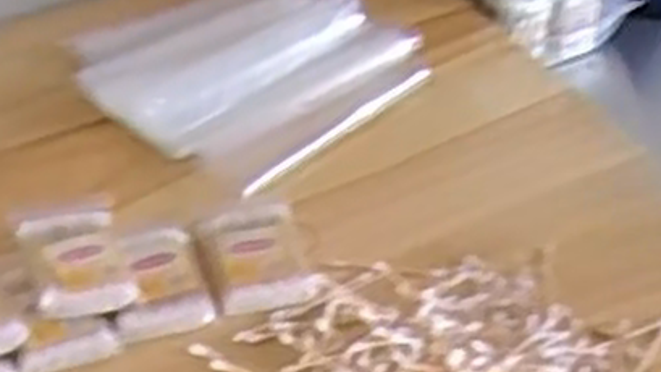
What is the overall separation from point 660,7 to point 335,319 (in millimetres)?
528

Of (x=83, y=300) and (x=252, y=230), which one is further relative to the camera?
(x=252, y=230)

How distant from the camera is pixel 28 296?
68.9cm

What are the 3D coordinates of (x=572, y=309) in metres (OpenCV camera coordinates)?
(0.145, 0.074, 0.757)

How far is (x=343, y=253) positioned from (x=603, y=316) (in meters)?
0.16

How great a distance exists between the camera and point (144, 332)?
0.70 meters

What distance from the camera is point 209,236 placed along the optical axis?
0.75 meters

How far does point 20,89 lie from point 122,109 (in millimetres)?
89

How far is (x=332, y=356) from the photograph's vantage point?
691 mm

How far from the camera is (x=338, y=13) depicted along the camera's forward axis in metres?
0.90

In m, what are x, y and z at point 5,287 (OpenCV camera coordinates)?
(-0.184, 0.057, 0.695)

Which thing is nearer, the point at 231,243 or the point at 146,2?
the point at 231,243

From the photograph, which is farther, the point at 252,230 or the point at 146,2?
the point at 146,2

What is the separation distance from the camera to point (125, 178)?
0.81 m

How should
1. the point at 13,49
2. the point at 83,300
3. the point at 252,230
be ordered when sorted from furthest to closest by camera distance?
the point at 13,49 > the point at 252,230 > the point at 83,300

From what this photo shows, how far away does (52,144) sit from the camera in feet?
2.70

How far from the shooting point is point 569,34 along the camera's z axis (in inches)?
40.72

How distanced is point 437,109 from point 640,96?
0.36m

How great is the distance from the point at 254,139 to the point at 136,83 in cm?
8.8

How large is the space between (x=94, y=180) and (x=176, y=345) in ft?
0.51

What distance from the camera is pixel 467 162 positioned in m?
0.85

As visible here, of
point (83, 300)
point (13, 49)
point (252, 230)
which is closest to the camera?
point (83, 300)

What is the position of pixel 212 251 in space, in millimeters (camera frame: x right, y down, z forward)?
(-71, 39, 745)
